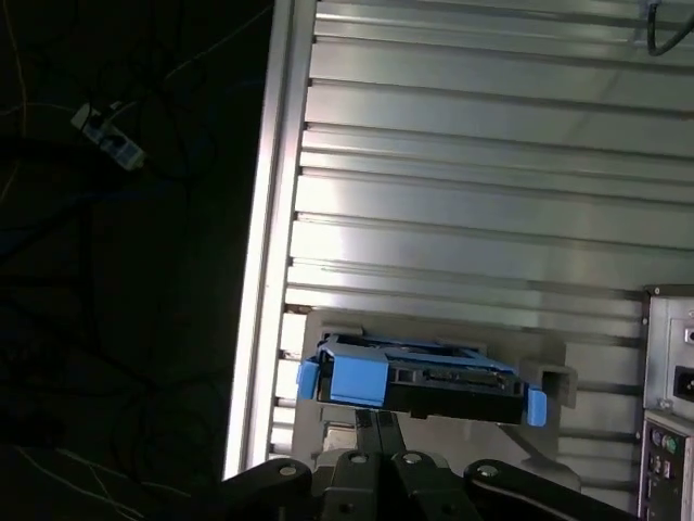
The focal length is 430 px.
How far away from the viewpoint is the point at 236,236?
121.1cm

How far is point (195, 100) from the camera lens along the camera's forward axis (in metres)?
1.23

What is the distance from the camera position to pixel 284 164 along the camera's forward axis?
373mm

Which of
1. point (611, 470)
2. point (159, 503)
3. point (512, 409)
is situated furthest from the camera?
point (159, 503)

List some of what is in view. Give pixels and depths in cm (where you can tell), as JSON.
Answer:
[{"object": "pale grey block-shaped stand", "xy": [548, 382]}, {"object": "flat black rectangular disk", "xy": [423, 382], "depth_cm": 20.9}]

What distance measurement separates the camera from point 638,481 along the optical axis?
0.35 meters

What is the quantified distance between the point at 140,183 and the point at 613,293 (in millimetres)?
1215

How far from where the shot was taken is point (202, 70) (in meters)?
1.24

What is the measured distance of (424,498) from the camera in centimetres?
9.0

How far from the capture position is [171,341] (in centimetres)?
120.2

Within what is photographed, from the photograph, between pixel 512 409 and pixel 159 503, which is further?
pixel 159 503

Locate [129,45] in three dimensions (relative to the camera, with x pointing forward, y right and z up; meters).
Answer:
(1.242, -0.637, 0.647)

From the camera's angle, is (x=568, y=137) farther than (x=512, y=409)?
Yes

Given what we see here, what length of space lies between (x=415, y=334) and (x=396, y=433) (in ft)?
0.74

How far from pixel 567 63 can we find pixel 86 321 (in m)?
1.30

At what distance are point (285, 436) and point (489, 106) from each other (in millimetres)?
334

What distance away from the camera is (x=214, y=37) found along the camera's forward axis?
1.25m

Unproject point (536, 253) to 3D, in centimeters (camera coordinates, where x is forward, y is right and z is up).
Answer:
(36.5, 16.2, 1.1)
